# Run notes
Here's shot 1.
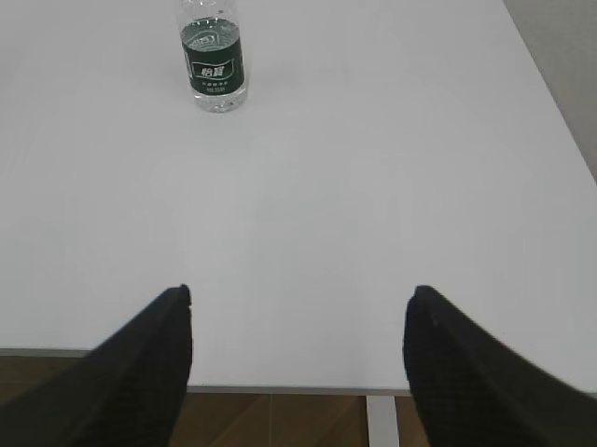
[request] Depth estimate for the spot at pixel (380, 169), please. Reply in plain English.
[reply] The camera is 466 millimeters from the spot at pixel (380, 169).
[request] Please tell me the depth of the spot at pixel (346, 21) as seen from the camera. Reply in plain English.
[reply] Looks like 638 millimeters.
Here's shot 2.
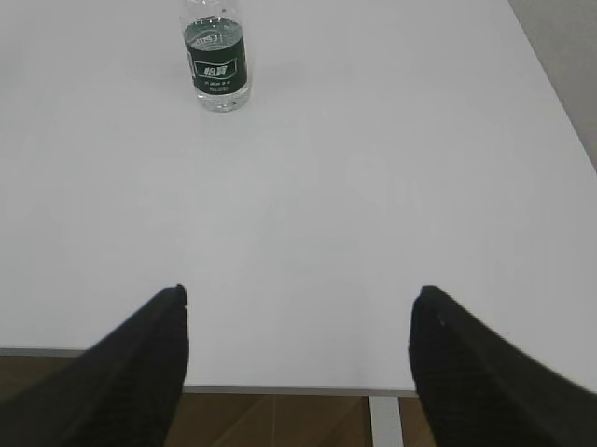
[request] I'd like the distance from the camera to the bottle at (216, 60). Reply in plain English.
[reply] About 463 millimeters from the camera.
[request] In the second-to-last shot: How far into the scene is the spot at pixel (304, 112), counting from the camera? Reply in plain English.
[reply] About 520 millimeters from the camera.
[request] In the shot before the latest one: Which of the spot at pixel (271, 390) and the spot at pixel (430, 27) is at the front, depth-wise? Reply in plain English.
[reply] The spot at pixel (271, 390) is nearer.
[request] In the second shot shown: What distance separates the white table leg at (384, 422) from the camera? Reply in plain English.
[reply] About 1032 millimeters.
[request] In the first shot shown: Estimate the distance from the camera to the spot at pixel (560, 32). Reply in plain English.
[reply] Around 741 millimeters.
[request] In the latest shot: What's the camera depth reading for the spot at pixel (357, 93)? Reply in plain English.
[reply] Approximately 539 millimeters.
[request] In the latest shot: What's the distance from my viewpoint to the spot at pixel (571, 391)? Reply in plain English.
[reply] Roughly 73 millimeters.
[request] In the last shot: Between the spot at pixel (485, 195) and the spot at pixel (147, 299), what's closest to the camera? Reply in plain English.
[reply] The spot at pixel (147, 299) is nearer.
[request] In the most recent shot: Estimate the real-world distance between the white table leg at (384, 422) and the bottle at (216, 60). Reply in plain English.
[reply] Roughly 892 millimeters in a straight line.
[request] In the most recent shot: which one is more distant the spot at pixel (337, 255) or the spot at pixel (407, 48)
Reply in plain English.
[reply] The spot at pixel (407, 48) is farther.
